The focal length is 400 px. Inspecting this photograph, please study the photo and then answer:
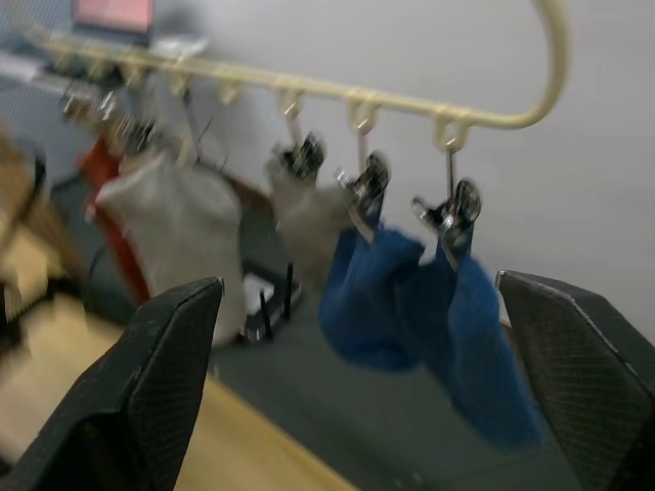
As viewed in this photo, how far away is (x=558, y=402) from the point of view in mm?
80

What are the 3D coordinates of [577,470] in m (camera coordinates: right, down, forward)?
(0.046, 0.042, 0.074)

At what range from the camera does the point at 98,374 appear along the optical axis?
6.3 centimetres

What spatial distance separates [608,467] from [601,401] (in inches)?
0.41

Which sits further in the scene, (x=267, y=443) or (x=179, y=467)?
(x=267, y=443)

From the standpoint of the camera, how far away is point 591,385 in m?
0.069

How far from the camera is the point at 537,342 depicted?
88 millimetres

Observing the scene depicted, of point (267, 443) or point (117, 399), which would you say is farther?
point (267, 443)

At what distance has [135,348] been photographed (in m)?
0.067

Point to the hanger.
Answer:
(307, 87)

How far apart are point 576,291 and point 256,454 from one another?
13.09 inches

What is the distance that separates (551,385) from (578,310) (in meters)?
0.019

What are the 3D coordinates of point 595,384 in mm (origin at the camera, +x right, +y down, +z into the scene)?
(46, 24, 68)

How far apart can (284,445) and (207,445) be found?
6.7 cm

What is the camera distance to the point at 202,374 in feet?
0.291

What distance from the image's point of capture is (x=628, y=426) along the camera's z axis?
0.062 meters

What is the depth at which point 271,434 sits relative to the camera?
35.3 cm
